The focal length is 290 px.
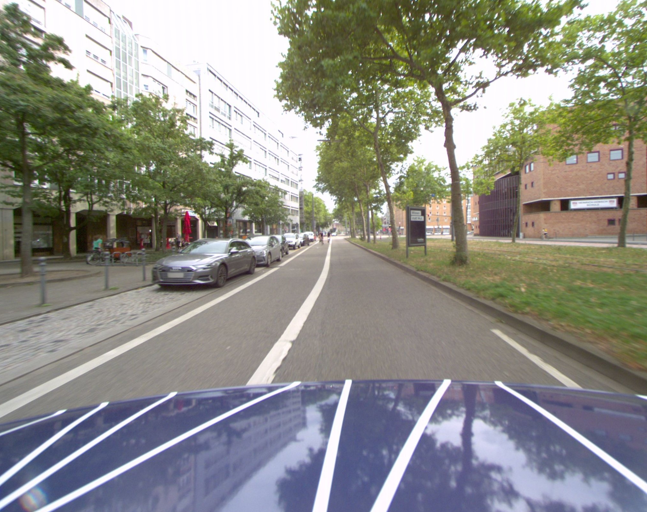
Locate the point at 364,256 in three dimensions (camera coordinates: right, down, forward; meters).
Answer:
(2.74, 0.00, 18.94)

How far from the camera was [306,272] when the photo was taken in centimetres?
1281

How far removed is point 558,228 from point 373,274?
4578 cm

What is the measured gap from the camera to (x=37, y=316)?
22.3 ft

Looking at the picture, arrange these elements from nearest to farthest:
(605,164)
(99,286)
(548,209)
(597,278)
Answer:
(597,278) → (99,286) → (605,164) → (548,209)

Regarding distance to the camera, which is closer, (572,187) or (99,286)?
(99,286)

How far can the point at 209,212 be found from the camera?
30.9 meters

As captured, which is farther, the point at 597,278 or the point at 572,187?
the point at 572,187

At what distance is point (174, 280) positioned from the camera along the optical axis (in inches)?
329

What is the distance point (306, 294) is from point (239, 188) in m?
16.3

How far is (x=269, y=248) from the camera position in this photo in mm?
14987

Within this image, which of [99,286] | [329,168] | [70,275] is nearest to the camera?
[99,286]

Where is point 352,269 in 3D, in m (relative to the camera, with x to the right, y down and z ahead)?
(1.33, 0.56, 12.84)

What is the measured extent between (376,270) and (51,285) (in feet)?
36.2

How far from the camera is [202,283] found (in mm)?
8568

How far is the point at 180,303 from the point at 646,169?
5682 cm

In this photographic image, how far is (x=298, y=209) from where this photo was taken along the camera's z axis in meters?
72.5

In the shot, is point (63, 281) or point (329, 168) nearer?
point (63, 281)

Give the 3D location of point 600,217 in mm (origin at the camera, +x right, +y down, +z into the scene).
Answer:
(40259, -5549, 38672)

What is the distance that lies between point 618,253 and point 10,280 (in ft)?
88.0

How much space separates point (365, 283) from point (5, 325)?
312 inches

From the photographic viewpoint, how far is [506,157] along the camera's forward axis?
81.1 ft

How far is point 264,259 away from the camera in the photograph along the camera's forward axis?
14211 millimetres
